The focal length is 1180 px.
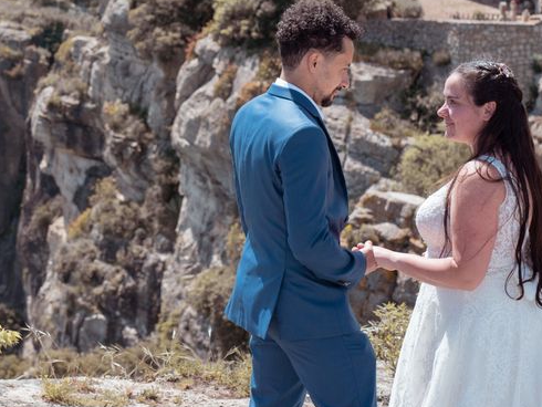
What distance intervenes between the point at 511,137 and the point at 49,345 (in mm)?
21467

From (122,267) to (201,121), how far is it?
5.34 m

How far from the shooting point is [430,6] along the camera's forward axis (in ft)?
73.4

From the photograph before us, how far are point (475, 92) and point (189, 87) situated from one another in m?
18.2

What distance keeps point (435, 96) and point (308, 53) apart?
48.2 feet

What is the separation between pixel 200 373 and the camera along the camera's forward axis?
6.70 meters

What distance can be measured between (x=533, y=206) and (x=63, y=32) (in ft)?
103

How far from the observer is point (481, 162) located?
407 cm

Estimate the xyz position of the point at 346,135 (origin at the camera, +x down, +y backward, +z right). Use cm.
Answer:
(-106, -1839, 118)

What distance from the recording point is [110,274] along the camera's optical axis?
25.0m

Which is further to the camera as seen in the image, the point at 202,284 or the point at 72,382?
the point at 202,284

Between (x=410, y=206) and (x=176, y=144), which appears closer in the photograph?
(x=410, y=206)

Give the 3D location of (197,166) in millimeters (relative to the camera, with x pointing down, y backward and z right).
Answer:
(-693, -22000, -1375)

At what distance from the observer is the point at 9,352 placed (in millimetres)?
31049

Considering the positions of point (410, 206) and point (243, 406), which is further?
point (410, 206)

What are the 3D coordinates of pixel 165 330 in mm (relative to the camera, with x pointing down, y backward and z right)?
(2185, -20322, -1823)

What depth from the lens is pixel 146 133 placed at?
25166mm

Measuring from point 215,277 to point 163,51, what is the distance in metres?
5.97

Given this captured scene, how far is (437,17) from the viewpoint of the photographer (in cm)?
2116

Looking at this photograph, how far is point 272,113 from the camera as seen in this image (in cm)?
395

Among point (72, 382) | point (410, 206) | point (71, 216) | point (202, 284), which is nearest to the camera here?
point (72, 382)

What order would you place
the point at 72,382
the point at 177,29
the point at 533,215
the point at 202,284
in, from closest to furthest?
the point at 533,215, the point at 72,382, the point at 202,284, the point at 177,29

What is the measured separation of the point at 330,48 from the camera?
4.03m
